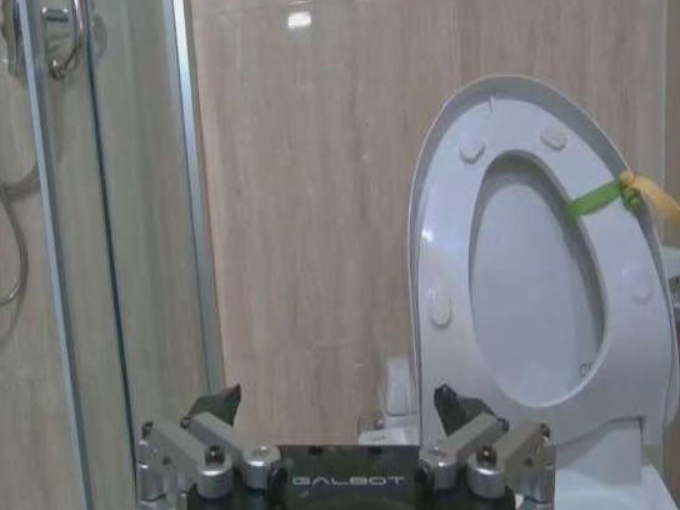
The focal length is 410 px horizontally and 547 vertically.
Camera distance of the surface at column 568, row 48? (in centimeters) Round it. About 96 centimeters
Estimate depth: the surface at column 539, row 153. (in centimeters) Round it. About 68 centimeters
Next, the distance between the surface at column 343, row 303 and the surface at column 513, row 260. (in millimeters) About 382 millimeters
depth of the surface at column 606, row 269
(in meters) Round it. About 0.63 meters
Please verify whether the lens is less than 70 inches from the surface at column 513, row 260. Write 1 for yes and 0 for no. 1
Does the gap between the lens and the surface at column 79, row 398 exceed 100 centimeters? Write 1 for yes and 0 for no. 0
